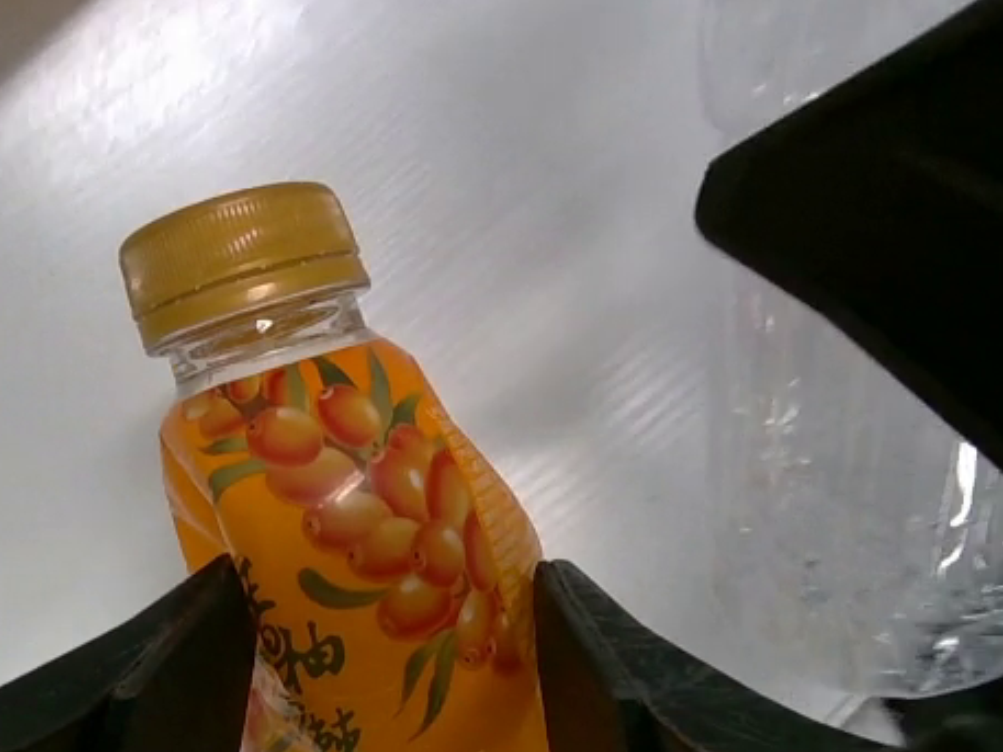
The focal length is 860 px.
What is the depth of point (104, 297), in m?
0.224
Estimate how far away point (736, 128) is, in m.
0.263
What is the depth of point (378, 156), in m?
0.237
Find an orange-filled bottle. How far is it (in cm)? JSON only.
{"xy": [319, 463], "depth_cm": 13.0}
